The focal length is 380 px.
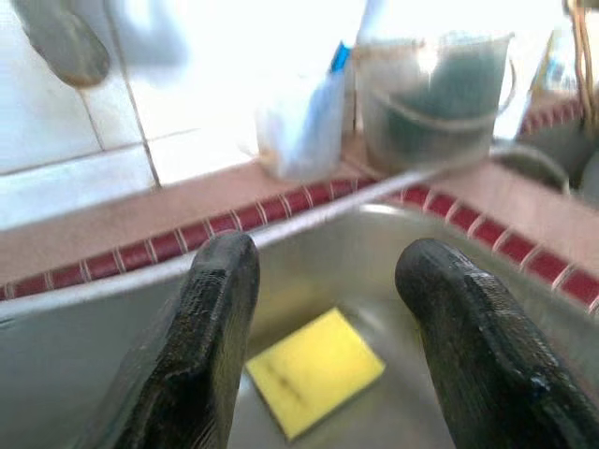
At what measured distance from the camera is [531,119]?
0.39 meters

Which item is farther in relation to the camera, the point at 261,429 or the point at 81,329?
the point at 261,429

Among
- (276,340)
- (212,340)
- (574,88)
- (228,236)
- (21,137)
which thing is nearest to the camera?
(212,340)

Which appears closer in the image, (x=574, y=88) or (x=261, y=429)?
(x=261, y=429)

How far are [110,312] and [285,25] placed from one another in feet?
0.75

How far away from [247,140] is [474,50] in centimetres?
17.3

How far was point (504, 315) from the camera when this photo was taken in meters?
0.07

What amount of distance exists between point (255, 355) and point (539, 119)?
1.221 ft

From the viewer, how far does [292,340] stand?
31.2cm

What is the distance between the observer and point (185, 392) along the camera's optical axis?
0.06m

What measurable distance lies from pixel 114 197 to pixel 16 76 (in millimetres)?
92

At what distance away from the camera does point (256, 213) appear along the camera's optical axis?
25.9 centimetres

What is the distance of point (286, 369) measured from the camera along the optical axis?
0.29 m

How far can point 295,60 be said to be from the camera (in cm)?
29.6

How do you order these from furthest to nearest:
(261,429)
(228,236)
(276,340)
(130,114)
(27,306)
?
(276,340)
(261,429)
(130,114)
(27,306)
(228,236)

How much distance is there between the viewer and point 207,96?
0.28 meters

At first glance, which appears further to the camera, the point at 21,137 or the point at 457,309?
the point at 21,137

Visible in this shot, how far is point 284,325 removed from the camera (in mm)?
312

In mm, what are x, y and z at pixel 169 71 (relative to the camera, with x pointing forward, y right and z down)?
(255, -89, -102)

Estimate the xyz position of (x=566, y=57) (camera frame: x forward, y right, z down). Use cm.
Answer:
(41.8, 29.5, -18.4)

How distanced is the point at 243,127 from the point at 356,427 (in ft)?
0.82

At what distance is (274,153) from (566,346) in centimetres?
21.5

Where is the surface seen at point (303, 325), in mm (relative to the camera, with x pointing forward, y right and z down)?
(326, 2, 89)
